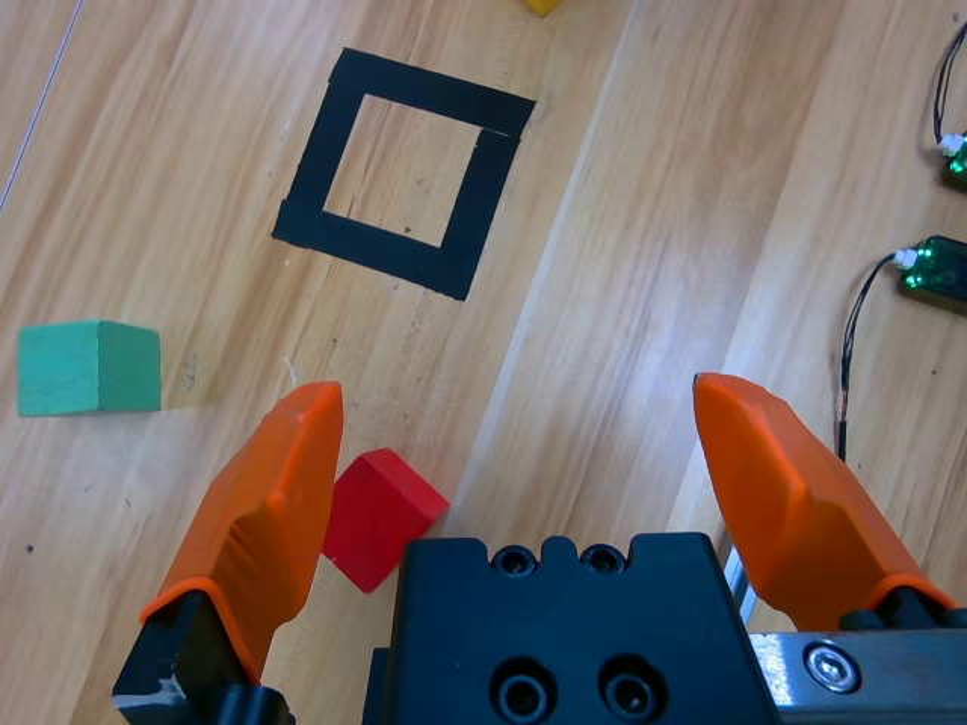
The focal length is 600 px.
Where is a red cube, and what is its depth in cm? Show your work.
Pixel: (384, 506)
Endpoints: (332, 560), (413, 470)
Apparent size = √((413 − 332)² + (560 − 470)²) = 121 px
True size ≈ 5.1 cm
Distance from the camera = focal length × true size / apparent size = 600 × 5.1 / 121 = 25.3 cm
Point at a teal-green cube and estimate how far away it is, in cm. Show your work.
Pixel: (88, 366)
Endpoints: (86, 320), (91, 411)
Apparent size = √((91 − 86)² + (411 − 320)²) = 91 px
True size ≈ 4.0 cm
Distance from the camera = focal length × true size / apparent size = 600 × 4.0 / 91 = 26.4 cm
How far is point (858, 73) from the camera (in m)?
0.263
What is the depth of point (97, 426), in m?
0.298
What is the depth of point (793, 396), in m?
0.256
